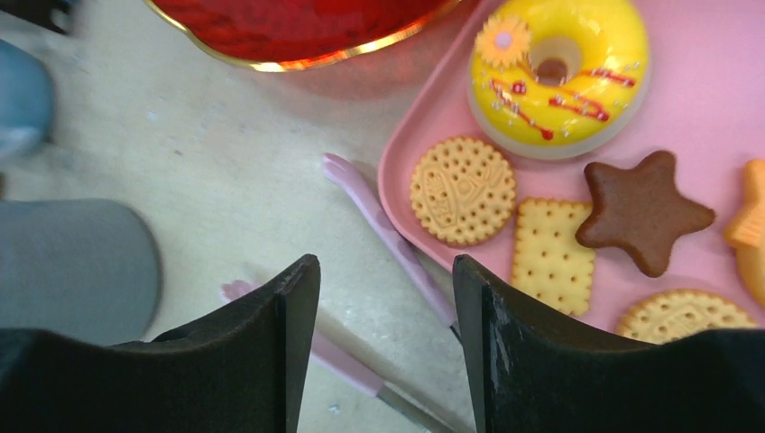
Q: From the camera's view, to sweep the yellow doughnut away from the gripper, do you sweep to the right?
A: yes
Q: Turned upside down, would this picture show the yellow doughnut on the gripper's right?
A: no
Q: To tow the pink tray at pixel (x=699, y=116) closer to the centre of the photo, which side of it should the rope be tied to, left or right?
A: left
